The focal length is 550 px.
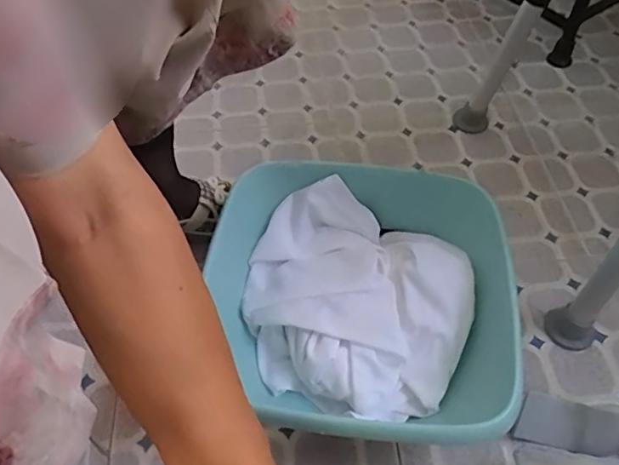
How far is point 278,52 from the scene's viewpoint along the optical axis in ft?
1.862

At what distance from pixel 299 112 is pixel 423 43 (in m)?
0.319

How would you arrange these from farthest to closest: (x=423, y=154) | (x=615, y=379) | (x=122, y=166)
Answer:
(x=423, y=154), (x=615, y=379), (x=122, y=166)

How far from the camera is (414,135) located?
35.21 inches

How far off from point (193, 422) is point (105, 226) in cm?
12.0

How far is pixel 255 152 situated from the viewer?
2.854 ft

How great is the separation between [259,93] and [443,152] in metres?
0.331

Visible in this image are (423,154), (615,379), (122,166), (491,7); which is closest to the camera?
(122,166)

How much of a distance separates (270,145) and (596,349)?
531 millimetres

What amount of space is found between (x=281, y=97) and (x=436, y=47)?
13.02 inches

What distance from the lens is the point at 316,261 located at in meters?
0.679

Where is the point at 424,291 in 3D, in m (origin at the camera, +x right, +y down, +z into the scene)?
(0.128, 0.066, 0.618)

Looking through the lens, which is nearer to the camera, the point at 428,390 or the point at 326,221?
the point at 428,390

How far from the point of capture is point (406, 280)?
63.0cm

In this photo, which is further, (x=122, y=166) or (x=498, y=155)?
(x=498, y=155)

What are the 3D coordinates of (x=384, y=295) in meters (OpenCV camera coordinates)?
(0.085, 0.072, 0.630)

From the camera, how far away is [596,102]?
983 mm

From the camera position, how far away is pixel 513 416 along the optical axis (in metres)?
0.502

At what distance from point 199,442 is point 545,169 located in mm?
716

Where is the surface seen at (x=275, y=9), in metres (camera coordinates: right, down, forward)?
(-0.033, -0.217, 0.539)

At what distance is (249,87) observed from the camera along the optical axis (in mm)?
962

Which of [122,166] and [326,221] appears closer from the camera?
[122,166]

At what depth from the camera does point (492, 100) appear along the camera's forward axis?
954 mm
